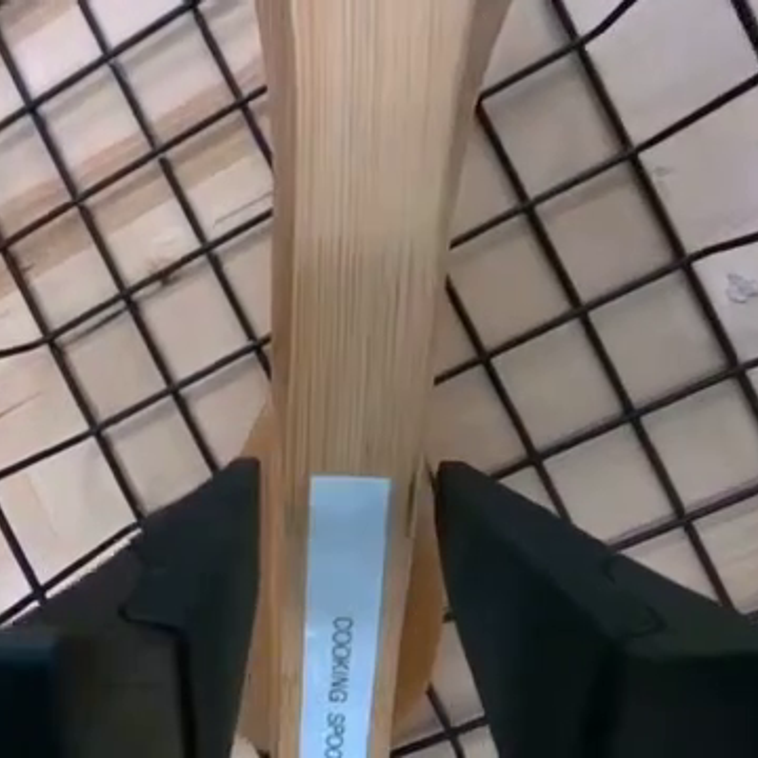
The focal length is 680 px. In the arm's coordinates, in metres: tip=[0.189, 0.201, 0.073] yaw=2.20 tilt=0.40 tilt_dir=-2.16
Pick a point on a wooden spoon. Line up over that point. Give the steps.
Wooden spoon: pixel (346, 316)
Where the gripper would land: (349, 502)
Gap right in the picture ≈ 0.001 m
Gap up in the picture ≈ 0.027 m
Picture right, in the arm's axes = (cos(yaw), sin(yaw)) = (cos(2.20), sin(2.20)) = (-0.589, 0.808)
Picture up, in the arm's axes = (-sin(yaw), cos(yaw)) = (-0.808, -0.589)
Move = gap right × picture right + gap up × picture up = 0.001 × (-0.589, 0.808) + 0.027 × (-0.808, -0.589) = (-0.022, -0.015) m
Target = tip + move = (0.189, 0.201) + (-0.022, -0.015) = (0.167, 0.186) m
Distance to move = √((-0.022)² + (-0.015)²) = 0.027 m
Already lined up (within 0.02 m)? 0.027 ≥ 0.02, so no
